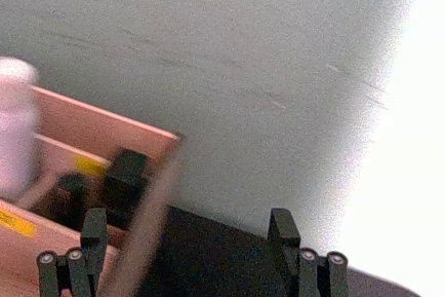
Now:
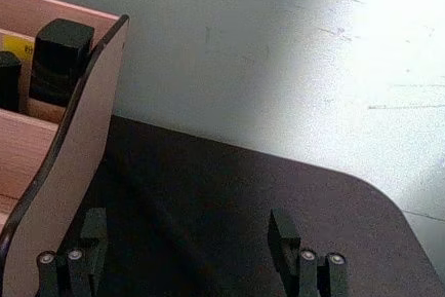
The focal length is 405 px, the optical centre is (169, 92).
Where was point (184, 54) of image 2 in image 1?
[235, 154]
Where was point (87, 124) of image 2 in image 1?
[141, 239]
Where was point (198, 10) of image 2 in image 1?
[249, 116]
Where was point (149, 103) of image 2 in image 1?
[201, 194]
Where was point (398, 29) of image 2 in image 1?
out of view
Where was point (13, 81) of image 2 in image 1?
[81, 200]
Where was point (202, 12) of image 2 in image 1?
[253, 119]
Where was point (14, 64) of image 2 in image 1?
[83, 186]
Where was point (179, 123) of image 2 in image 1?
[229, 216]
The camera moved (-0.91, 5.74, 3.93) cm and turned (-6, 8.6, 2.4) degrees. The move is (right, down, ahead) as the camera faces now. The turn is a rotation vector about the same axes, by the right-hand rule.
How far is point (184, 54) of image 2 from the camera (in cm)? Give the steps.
Same point in image 1: (235, 154)
Lens distortion: small
Corrected for the turn = (235, 154) rotated by (6, -8.6, -2.4) degrees = (175, 109)
Parallax in y = 109 − 54 = 55 px
Pixels from centre = 109 − 92 = 17 px
Depth = (focal length × move down − pixels from centre × move ahead) ÷ parallax = (405 × 5.74 − 17 × 3.93) ÷ 55 = (2324.7 − 66.81) ÷ 55 = 2257.89 ÷ 55 = 41.1 cm
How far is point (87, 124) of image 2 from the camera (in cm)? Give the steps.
Same point in image 1: (141, 239)
Lens distortion: small
Corrected for the turn = (141, 239) rotated by (6, -8.6, -2.4) degrees = (86, 197)
Parallax in y = 197 − 124 = 73 px
Pixels from centre = 197 − 92 = 105 px
Depth = (focal length × move down − pixels from centre × move ahead) ÷ parallax = (405 × 5.74 − 105 × 3.93) ÷ 73 = (2324.7 − 412.65) ÷ 73 = 1912.05 ÷ 73 = 26.2 cm
